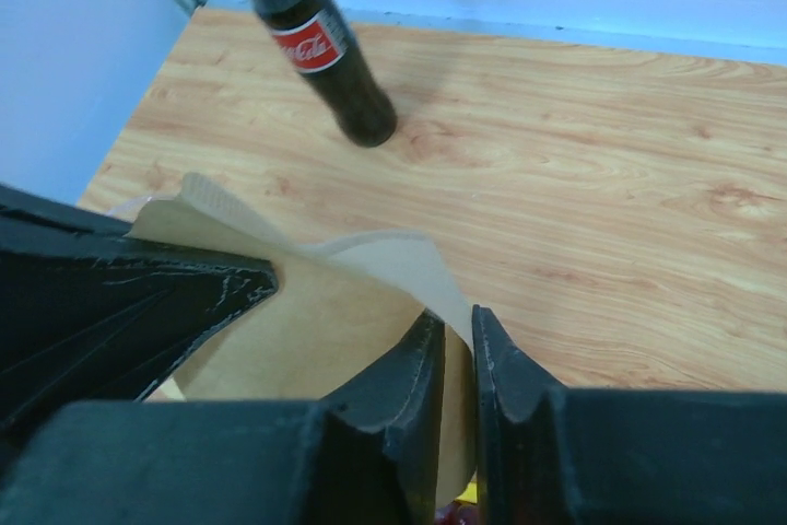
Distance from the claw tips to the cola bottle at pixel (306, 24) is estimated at 32.0 centimetres.
